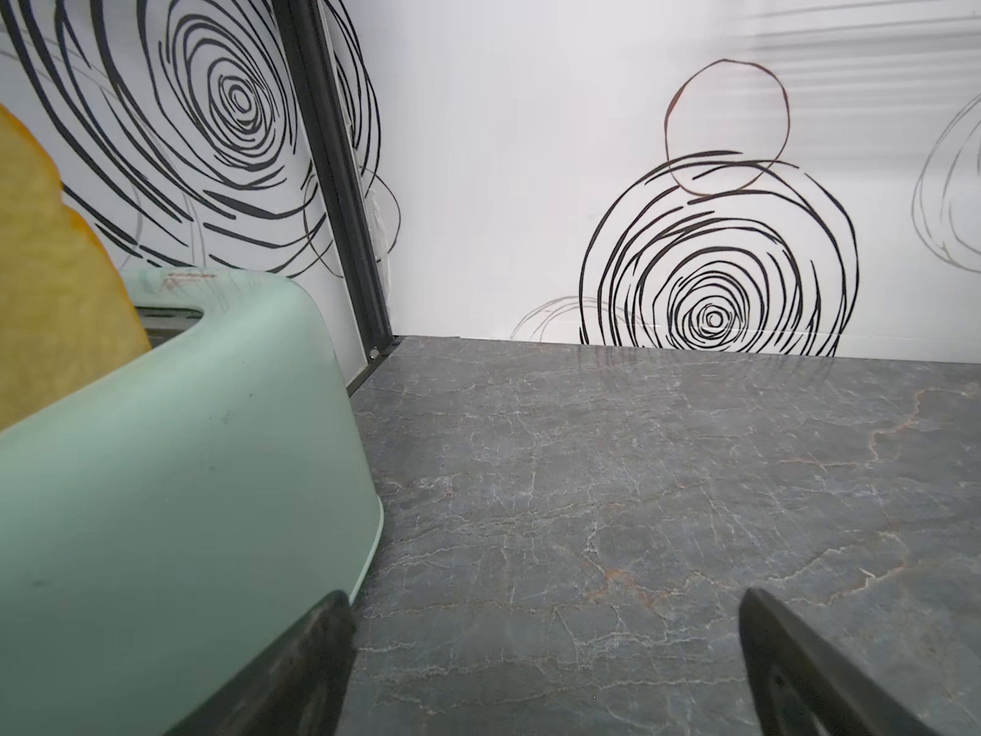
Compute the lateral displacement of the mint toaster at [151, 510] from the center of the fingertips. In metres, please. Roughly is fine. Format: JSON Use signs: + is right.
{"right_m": -0.11}

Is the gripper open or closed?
The gripper is open.

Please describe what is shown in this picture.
The picture shows a rounded mint-green object with a yellow-orange item at its upper left, standing on a dark grey veined surface in front of white panels decorated with black concentric circles, with two dark gripper fingers at the lower edge.

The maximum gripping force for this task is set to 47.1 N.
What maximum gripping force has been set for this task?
The maximum gripping force is set to 47.1 N.

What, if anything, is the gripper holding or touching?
The gripper does not appear to be holding anything.

